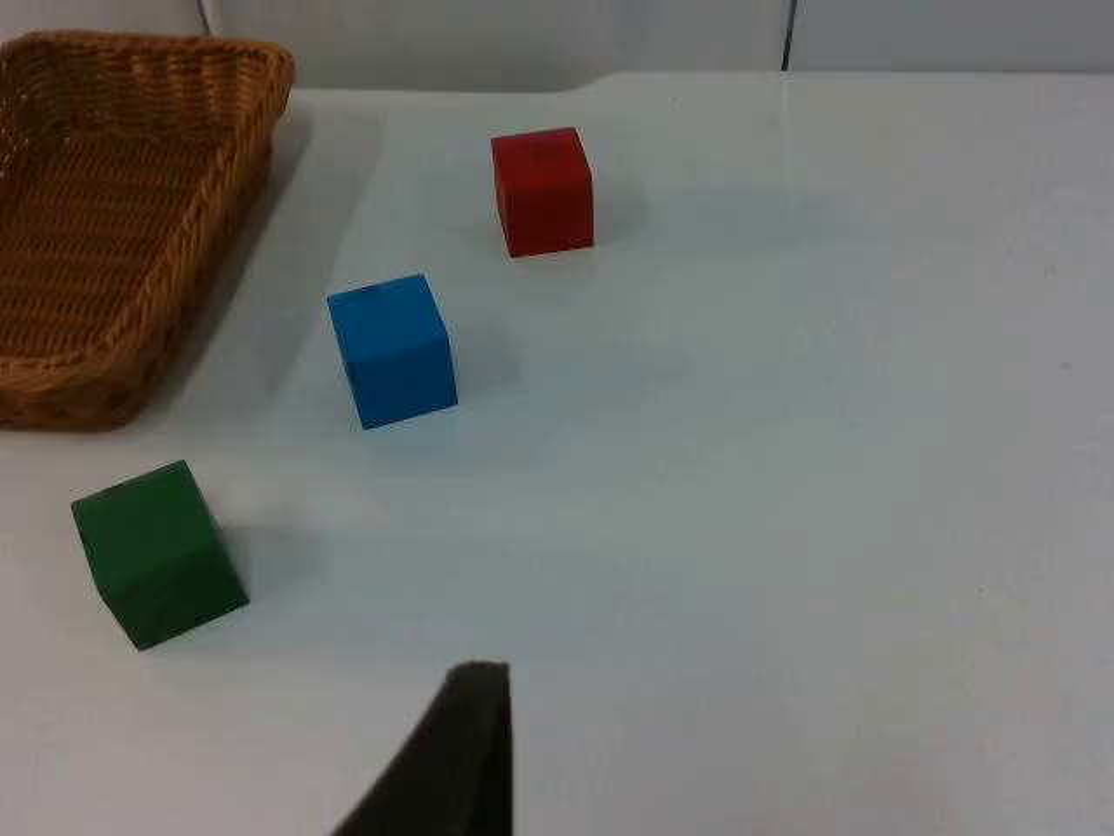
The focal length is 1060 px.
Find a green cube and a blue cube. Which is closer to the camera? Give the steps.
Green cube: pixel (159, 554), depth ≈ 42.6 cm
Blue cube: pixel (392, 349), depth ≈ 49.7 cm
Depths: 42.6 < 49.7
Closer: green cube
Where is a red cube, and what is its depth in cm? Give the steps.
Location: (543, 194)
Opposite edges: (536, 131), (553, 253)
Apparent size = √((553 − 536)² + (253 − 131)²) = 123 px
Physical size ≈ 6.8 cm
Distance from the camera = focal length × physical size / apparent size = 1060 × 6.8 / 123 = 58.6 cm
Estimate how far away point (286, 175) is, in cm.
66.8
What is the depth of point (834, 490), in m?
0.49
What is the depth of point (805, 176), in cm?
65.0
